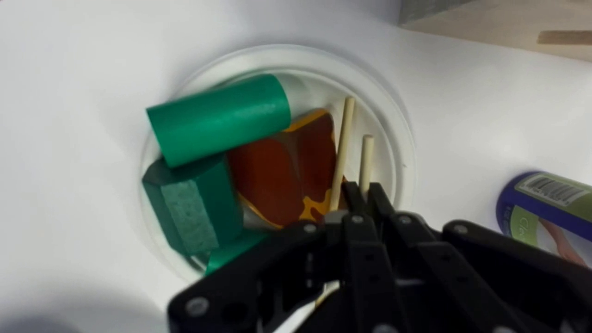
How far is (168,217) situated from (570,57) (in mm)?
249

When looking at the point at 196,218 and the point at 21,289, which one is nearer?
the point at 196,218

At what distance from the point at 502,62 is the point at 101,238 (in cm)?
26.3

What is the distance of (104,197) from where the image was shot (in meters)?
0.194

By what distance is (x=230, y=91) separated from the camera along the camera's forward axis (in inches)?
6.27

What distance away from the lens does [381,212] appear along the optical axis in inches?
5.40

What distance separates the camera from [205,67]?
17.4 centimetres

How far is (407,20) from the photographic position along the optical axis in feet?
0.603

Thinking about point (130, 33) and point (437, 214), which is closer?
point (130, 33)

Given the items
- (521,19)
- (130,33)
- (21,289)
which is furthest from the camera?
(21,289)

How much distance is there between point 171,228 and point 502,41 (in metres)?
0.201

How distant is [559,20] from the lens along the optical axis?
13.6 cm

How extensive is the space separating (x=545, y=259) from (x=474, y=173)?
0.130 meters

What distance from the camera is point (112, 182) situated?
0.193 metres

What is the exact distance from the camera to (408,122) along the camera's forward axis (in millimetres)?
210

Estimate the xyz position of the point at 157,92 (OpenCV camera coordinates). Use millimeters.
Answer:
(-77, -41, 184)

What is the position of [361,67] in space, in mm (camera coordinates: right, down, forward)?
(36, -57, 196)

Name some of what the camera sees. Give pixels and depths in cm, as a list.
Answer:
- shallow pale round dish (296, 54): 18.2 cm
- spray bottle (550, 215): 19.0 cm
